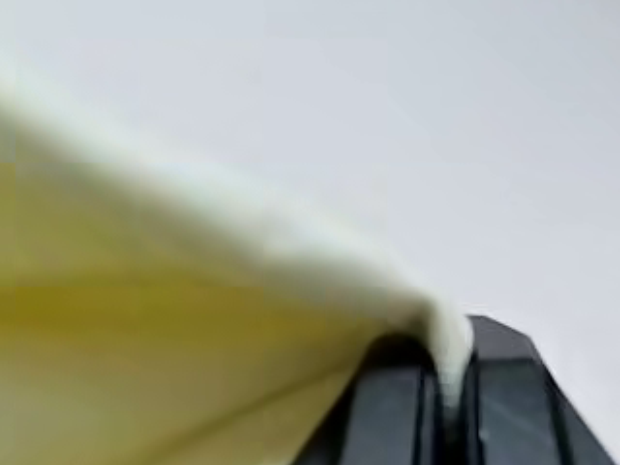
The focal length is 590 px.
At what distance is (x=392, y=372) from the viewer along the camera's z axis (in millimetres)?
69

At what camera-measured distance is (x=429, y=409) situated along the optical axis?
0.218ft

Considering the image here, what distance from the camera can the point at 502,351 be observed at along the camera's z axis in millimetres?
70

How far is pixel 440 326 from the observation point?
0.241ft

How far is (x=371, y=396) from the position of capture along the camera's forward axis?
66 millimetres

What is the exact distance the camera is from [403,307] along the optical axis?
0.085m

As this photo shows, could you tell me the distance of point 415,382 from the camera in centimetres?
6.7

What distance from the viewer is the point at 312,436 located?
0.062 metres

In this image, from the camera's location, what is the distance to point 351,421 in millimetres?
63
